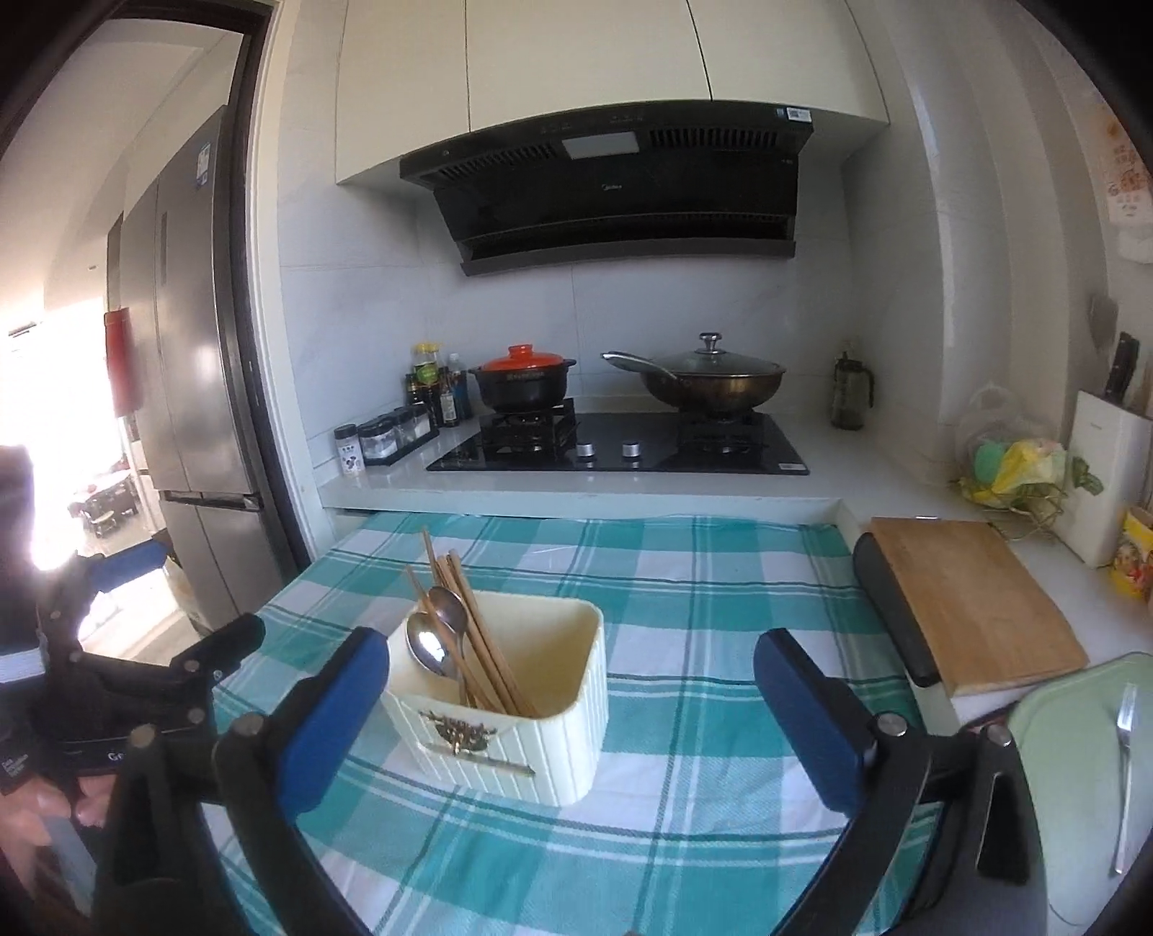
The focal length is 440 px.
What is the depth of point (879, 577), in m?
0.432
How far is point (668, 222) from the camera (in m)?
0.900
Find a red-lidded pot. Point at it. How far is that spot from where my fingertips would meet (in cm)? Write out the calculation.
Where the fingertips would meet: at (573, 620), depth ≈ 12.9 cm
Red-lidded pot: at (523, 382), depth ≈ 92.7 cm
Ahead = object depth - fingertip depth = 92.7 - 12.9 = 79.8 cm
Right of the fingertips ≈ -10.0 cm
Down from the fingertips ≈ -28.5 cm
Total distance = √(ahead² + right² + down²) = √(79.8² + (-10.0)² + (-28.5)²) = 85.3 cm
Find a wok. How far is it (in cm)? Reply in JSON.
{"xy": [714, 382], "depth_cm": 76.6}
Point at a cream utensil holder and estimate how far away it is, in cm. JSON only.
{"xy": [519, 728], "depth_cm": 24.8}
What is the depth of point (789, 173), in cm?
70.6
